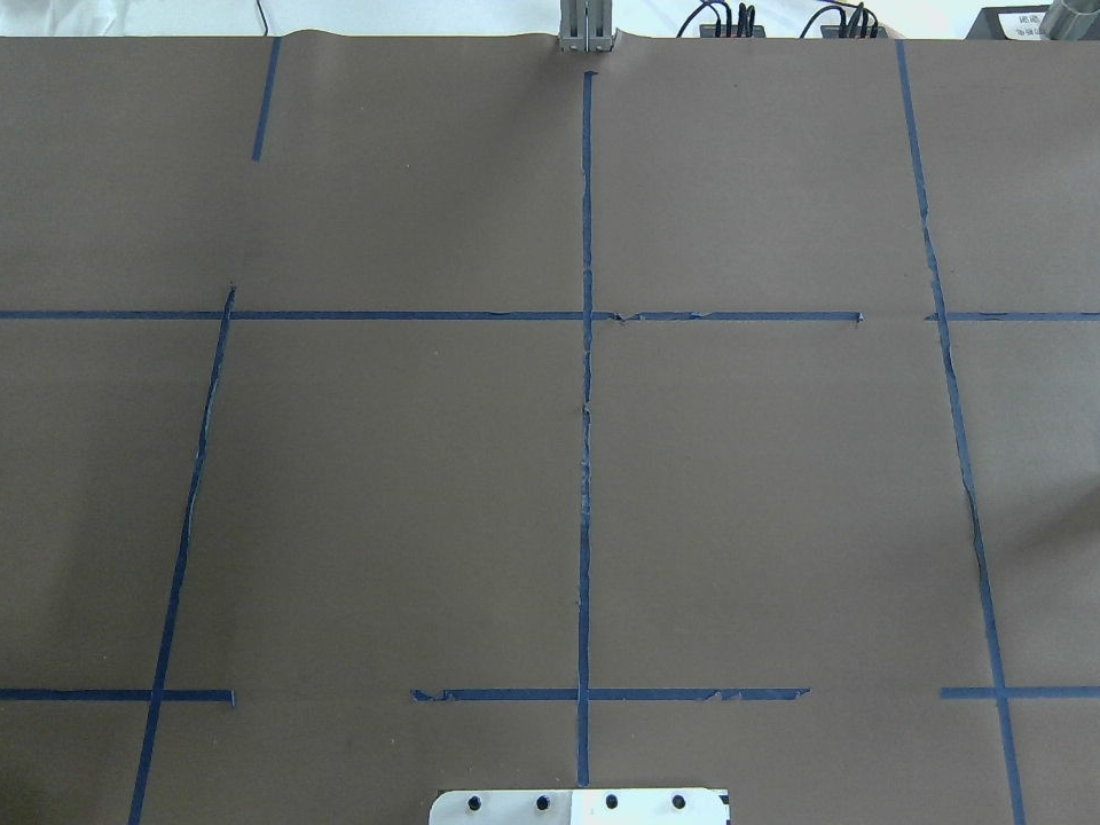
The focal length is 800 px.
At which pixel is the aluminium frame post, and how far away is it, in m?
(584, 25), 0.988 m
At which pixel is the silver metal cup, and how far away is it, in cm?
(1065, 20), 107.6 cm
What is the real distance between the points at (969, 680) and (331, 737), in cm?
60.2
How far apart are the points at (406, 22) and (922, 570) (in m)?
1.04
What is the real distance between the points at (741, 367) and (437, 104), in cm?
50.6
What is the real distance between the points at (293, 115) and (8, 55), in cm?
39.5
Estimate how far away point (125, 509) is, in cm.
82.0
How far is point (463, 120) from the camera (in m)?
0.99
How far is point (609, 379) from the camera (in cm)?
87.1
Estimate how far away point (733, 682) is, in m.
0.76
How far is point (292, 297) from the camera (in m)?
0.90
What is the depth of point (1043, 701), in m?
0.76
